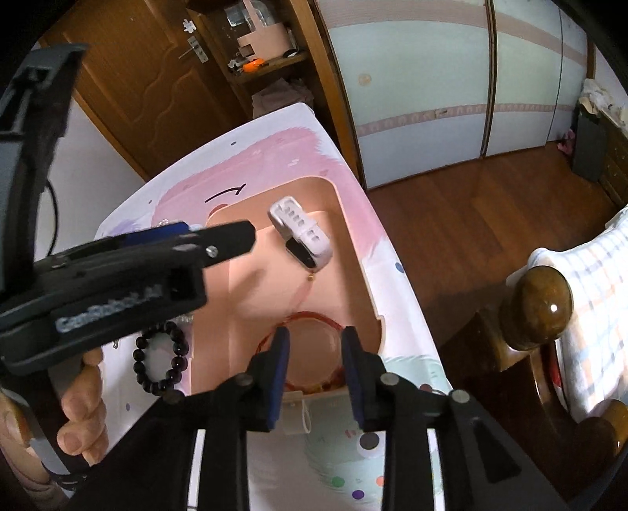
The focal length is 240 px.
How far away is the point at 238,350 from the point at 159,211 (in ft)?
1.072

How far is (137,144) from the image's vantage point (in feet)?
3.498

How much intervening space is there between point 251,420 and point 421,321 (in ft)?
0.464

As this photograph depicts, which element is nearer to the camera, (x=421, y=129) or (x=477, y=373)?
(x=477, y=373)

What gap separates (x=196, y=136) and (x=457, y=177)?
60.30 inches

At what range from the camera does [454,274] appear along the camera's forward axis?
817 millimetres

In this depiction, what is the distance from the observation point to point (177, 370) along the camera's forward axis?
0.187 metres

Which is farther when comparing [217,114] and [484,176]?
[217,114]

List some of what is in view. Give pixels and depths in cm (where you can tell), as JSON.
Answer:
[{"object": "red cord bracelet", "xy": [309, 318]}, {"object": "pink tray", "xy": [355, 251]}, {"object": "pale pink smartwatch", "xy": [302, 233], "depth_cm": 15.8}, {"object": "black bead bracelet", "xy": [161, 361]}]

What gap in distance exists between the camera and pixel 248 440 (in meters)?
0.149

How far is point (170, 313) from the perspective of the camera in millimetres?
62

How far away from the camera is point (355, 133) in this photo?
83.3cm

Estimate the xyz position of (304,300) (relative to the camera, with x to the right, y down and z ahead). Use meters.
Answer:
(-0.008, 0.024, 0.194)

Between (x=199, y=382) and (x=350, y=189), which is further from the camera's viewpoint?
(x=350, y=189)

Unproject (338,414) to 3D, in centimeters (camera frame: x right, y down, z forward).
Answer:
(1.7, 9.8, 14.3)

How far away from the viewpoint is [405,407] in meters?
0.061

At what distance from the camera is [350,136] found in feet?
2.739

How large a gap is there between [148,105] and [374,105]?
1256 millimetres
